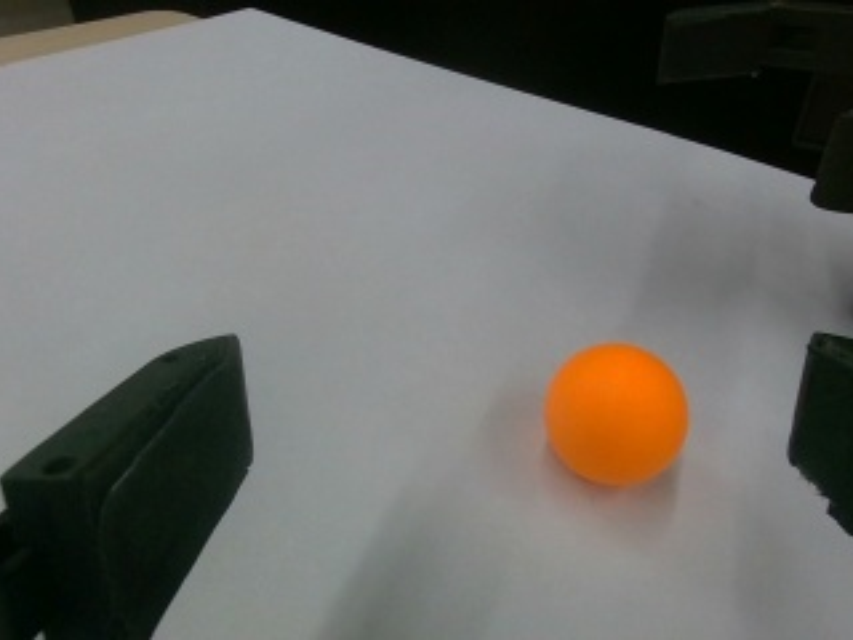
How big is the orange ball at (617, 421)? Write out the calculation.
Actual span ≈ 3.8 cm
Opposite edges: (617, 345), (617, 484)
Span in the image = 484 − 345 = 139 px
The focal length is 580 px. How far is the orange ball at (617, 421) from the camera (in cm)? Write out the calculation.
Distance from the camera = focal length × actual span ÷ span in the image = 580 × 3.8 ÷ 139 = 15.9 cm
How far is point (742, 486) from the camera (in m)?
0.180
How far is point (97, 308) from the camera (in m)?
0.202
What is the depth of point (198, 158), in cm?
28.7
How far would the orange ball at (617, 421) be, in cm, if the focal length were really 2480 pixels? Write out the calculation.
Distance from the camera = focal length × actual span ÷ span in the image = 2480 × 3.8 ÷ 139 = 67.8 cm
